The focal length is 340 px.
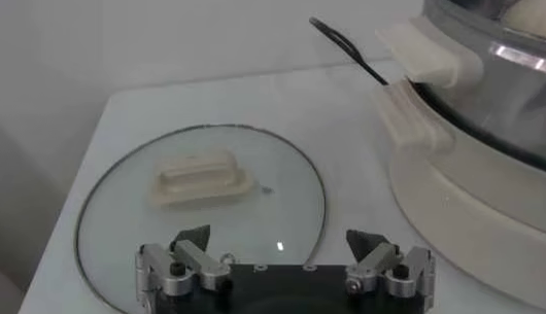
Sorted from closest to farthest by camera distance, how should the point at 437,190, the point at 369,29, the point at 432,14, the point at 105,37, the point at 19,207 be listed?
the point at 432,14, the point at 437,190, the point at 105,37, the point at 369,29, the point at 19,207

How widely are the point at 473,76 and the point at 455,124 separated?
42 mm

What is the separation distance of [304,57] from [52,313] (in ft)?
1.672

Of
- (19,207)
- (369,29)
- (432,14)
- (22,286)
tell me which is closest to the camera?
(432,14)

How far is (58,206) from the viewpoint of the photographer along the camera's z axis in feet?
2.340

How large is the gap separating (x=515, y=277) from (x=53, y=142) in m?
0.709

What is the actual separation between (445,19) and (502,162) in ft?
0.360

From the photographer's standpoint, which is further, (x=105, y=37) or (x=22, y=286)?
(x=22, y=286)

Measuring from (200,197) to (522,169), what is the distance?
0.280 metres

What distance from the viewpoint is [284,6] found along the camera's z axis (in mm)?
539

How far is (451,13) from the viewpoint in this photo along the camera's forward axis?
241mm

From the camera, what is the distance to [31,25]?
19.29 inches

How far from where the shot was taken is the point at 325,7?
0.549 meters

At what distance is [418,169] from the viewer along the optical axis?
0.327 metres

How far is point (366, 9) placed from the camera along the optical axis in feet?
1.842

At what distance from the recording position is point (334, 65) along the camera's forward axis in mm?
625

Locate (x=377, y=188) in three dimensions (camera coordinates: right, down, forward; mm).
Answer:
(123, 38, 405)

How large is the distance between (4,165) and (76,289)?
18.32 inches

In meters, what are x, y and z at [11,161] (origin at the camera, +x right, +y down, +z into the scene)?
(-0.501, 0.008, 0.626)

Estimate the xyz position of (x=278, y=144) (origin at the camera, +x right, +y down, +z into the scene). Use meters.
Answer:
(0.007, -0.017, 0.463)

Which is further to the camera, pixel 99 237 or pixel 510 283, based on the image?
pixel 99 237

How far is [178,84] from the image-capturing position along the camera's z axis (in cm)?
59.2
